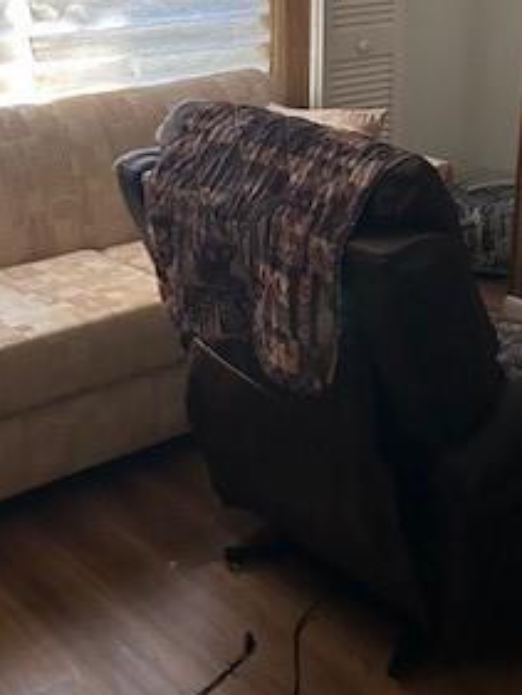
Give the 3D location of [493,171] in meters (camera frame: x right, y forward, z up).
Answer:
(1.01, 5.05, 0.76)

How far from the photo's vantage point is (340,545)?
243 cm

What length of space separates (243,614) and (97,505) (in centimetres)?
59

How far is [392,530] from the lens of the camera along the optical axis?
2285mm

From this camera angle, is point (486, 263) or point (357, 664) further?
point (486, 263)

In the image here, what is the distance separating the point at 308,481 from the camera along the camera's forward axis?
2.42 meters

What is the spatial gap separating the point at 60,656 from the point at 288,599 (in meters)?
0.51

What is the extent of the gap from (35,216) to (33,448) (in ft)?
2.62

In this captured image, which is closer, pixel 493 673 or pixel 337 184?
pixel 337 184

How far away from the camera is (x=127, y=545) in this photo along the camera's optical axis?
287 centimetres

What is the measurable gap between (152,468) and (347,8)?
5.96 ft

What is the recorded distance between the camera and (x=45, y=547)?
2848 mm

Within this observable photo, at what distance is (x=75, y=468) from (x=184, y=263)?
0.97 meters

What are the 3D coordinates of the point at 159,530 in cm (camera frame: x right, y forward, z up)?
(-25, 293, -44)

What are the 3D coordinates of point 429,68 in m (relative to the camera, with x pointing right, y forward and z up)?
(0.71, 4.83, 1.17)

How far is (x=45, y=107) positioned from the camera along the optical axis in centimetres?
348

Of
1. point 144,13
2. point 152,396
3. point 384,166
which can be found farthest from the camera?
point 144,13

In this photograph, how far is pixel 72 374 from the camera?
2.92 metres

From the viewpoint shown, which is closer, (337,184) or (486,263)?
(337,184)

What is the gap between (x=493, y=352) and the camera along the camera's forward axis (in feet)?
7.01

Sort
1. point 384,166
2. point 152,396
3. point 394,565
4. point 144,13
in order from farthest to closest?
1. point 144,13
2. point 152,396
3. point 394,565
4. point 384,166

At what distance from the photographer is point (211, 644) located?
2.52 metres

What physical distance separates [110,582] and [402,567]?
73 cm
